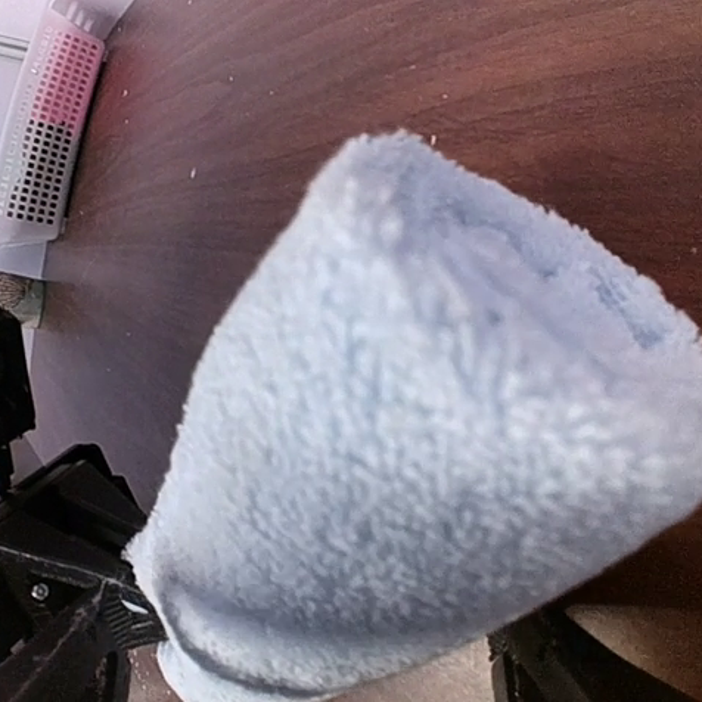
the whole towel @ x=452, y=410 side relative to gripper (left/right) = right
